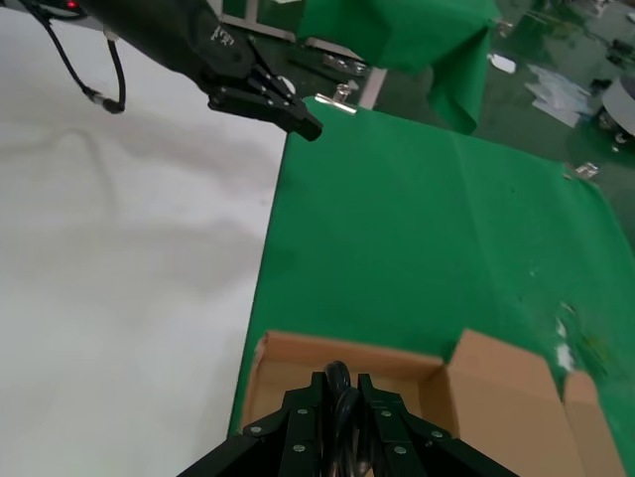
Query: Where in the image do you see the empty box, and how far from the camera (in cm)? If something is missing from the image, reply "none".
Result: (299,361), 39 centimetres
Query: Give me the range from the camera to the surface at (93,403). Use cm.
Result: 32 centimetres.
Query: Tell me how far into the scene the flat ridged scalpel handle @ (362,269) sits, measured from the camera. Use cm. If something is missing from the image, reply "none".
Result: none
